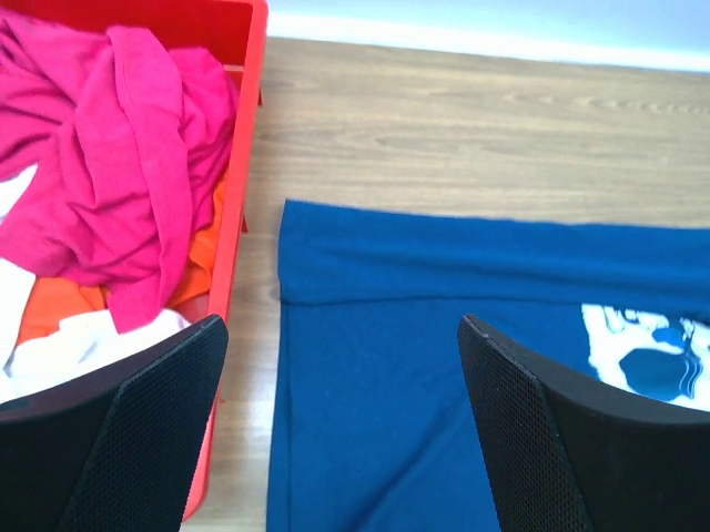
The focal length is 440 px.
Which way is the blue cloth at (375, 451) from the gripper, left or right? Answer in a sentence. The answer is right.
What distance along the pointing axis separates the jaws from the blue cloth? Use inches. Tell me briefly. Estimated 1.0 in.
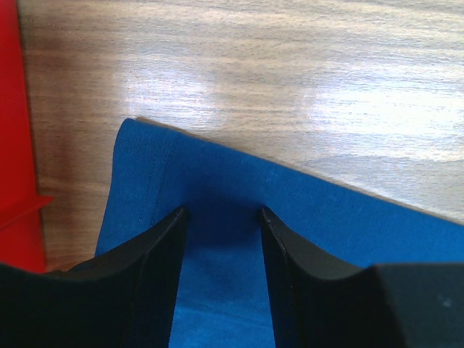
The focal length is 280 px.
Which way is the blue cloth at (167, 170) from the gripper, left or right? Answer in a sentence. The answer is left.
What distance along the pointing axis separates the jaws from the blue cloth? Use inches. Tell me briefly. Estimated 0.6 in.
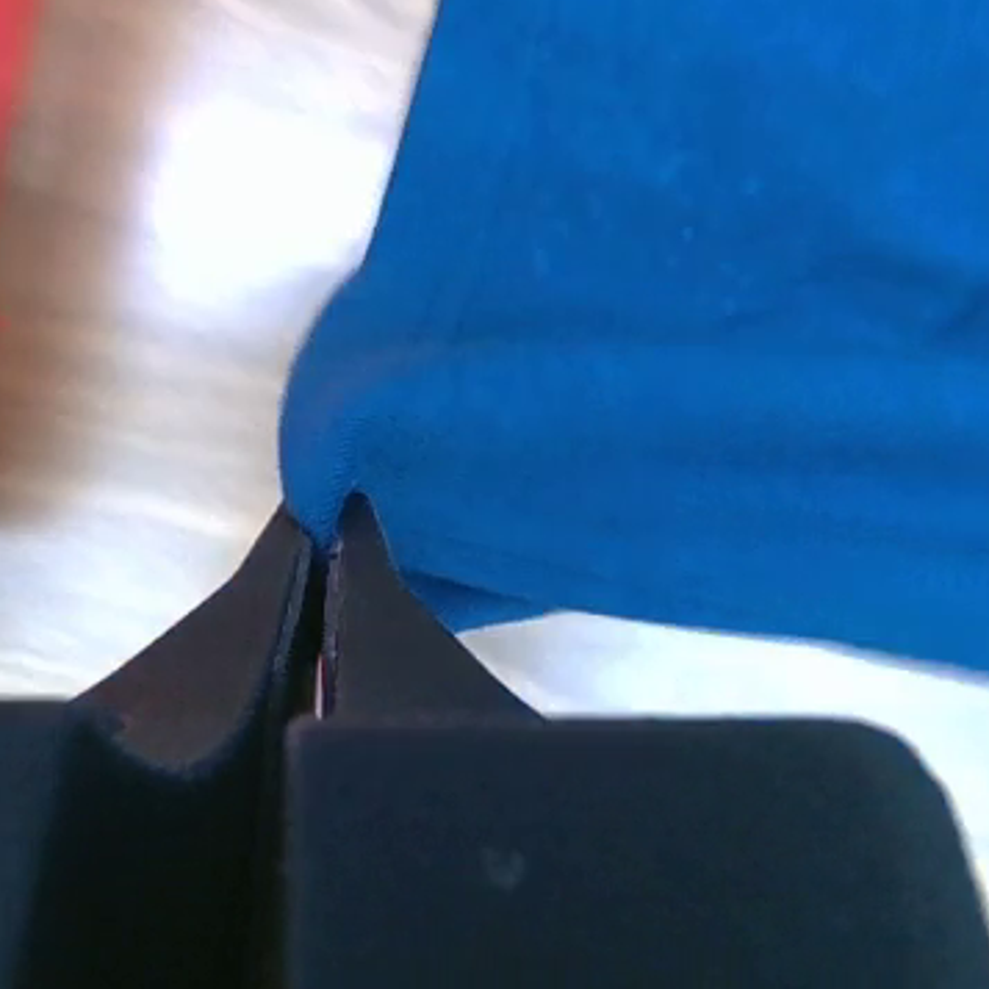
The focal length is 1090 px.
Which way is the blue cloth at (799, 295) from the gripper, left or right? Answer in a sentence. The answer is right.
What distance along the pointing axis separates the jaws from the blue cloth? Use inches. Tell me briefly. Estimated 3.9 in.
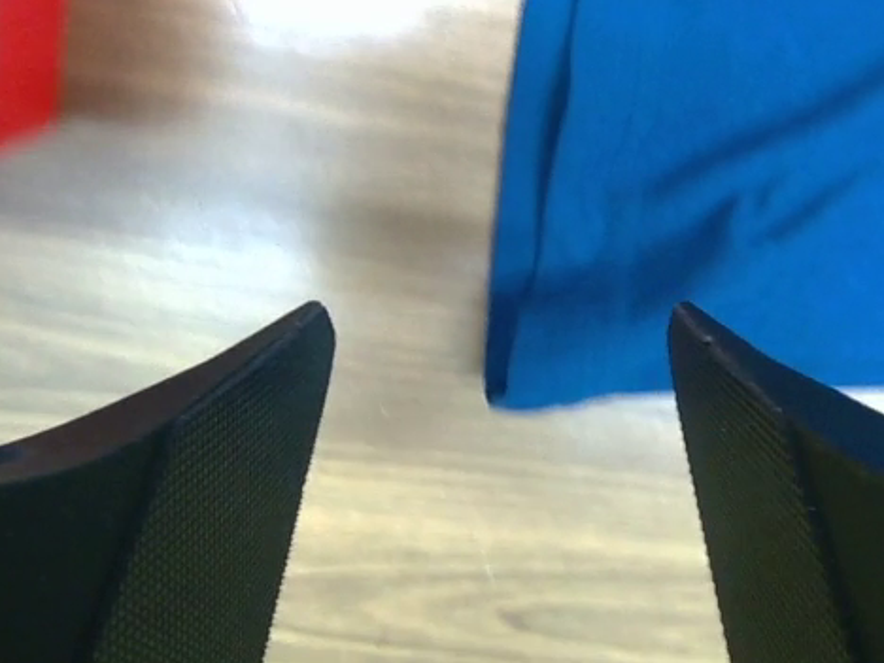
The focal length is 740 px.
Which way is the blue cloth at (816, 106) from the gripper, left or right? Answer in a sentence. The answer is right.
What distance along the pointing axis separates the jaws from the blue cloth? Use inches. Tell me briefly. Estimated 3.1 in.
